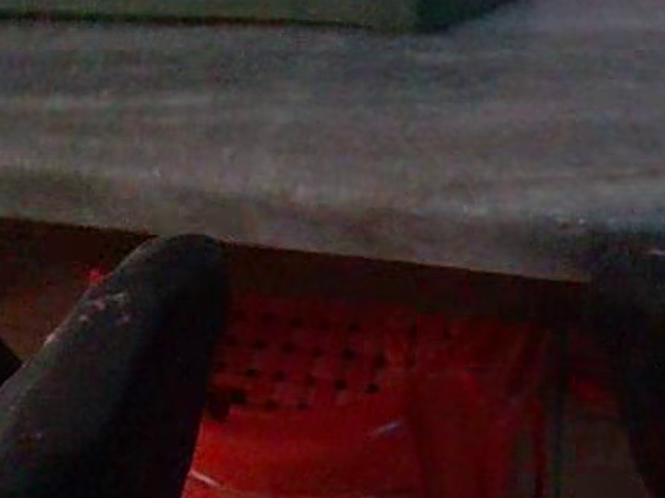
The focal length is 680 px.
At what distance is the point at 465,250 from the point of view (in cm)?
10.2

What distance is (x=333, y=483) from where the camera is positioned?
1.179 feet

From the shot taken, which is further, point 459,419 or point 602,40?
point 459,419

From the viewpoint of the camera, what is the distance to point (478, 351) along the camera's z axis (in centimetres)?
35.0

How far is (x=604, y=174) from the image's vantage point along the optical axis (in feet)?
0.324

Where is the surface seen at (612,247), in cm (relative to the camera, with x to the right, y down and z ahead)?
(4.1, 0.0, 9.5)

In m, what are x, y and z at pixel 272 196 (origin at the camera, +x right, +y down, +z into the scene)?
(-0.009, -0.008, 0.107)

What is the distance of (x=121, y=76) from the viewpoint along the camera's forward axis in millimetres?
127

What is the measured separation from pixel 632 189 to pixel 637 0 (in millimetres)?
50

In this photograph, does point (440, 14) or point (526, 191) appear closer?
point (526, 191)

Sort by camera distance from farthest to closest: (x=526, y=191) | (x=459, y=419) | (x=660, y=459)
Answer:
(x=459, y=419) > (x=526, y=191) > (x=660, y=459)

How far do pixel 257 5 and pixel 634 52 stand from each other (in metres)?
0.071

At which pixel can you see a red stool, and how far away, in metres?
(364,450), 0.349 metres

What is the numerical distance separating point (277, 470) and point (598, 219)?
0.293m

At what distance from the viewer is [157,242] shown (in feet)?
0.308

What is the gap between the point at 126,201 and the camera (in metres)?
0.115

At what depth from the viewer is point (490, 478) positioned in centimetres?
38.8

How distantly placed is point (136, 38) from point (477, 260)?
0.081m
